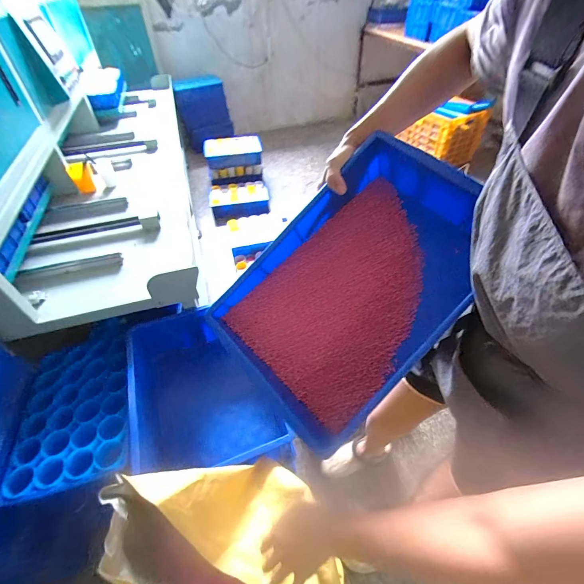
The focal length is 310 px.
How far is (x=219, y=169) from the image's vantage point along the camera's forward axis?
2.228m

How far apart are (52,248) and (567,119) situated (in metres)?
1.349

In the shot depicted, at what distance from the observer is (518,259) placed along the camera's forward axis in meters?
0.235

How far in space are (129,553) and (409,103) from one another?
86.2cm

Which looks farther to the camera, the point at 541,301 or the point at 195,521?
the point at 195,521

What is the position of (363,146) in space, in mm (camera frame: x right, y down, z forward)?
(113, -230, 493)

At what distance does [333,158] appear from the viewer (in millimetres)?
482

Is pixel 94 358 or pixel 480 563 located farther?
pixel 94 358

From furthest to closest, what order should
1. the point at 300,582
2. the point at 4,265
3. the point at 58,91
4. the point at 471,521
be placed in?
the point at 58,91 → the point at 4,265 → the point at 300,582 → the point at 471,521

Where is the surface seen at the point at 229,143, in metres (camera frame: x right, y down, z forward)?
(-0.441, -1.054, 2.201)

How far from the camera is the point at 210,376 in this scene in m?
0.936

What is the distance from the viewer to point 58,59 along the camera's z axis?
5.537ft

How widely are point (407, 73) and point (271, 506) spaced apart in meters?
0.807

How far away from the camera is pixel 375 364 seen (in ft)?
1.591

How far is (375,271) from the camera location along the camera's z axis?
1.678 ft

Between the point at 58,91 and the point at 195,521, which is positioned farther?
the point at 58,91

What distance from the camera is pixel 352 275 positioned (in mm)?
512

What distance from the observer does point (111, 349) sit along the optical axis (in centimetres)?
95.3

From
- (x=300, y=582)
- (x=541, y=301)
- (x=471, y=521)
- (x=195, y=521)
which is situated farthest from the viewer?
(x=195, y=521)

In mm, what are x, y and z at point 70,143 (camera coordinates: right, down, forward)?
(-1251, -835, 1754)

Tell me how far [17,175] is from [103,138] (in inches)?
29.65

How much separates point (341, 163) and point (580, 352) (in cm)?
39.0

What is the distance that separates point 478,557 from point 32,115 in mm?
1648
